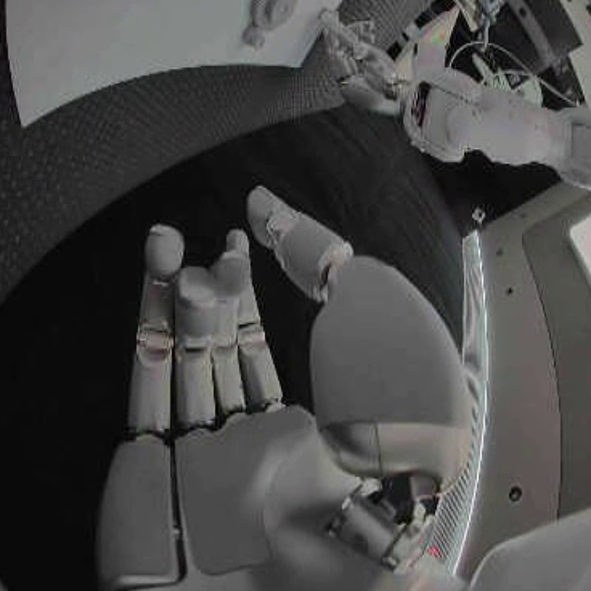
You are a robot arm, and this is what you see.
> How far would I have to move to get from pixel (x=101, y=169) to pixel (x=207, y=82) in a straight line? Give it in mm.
147 millimetres
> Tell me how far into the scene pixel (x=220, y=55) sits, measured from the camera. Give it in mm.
171 millimetres
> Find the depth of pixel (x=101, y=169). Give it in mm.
156 millimetres
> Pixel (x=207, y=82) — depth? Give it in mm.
195 millimetres
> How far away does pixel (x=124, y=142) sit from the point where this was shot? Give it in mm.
160 millimetres
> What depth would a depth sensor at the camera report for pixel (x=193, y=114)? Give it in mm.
221 millimetres
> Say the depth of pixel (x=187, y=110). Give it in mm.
205 millimetres
